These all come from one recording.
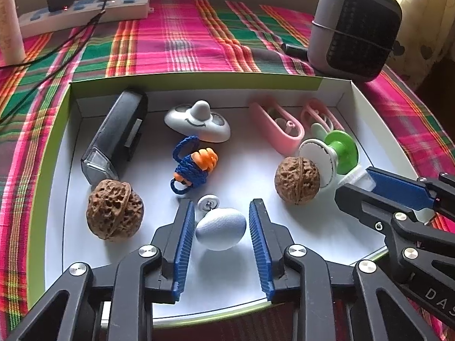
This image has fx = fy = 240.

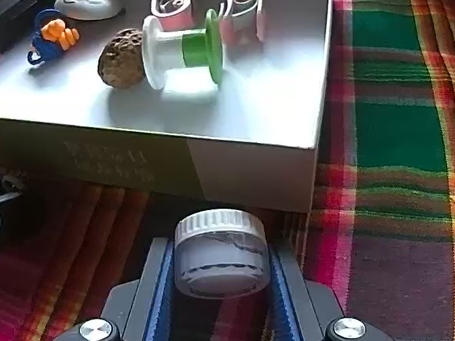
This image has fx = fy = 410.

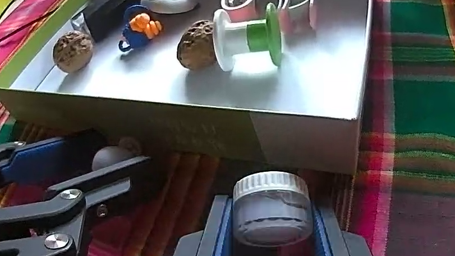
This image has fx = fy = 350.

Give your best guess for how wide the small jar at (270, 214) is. Around 0.026 m
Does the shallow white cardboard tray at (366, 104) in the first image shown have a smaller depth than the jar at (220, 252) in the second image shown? Nope
